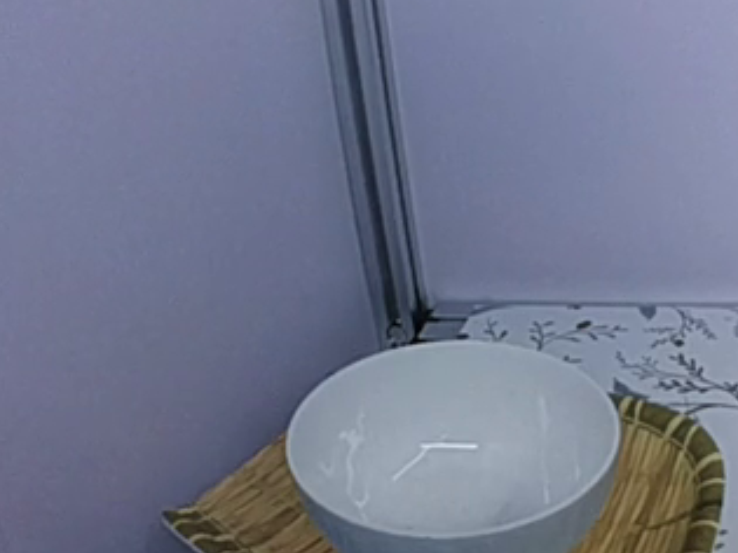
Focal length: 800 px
Prompt: How far does the camera sit from the spot at pixel x=406, y=181? In inches, please. Number only.
Response: 21.0

Prompt: How far does the camera sit from the spot at pixel x=38, y=401? In inches, please. Number only.
Response: 10.9

Prompt: How far does the camera sit from the spot at pixel x=455, y=537? In inches, please. Number only.
Response: 9.1

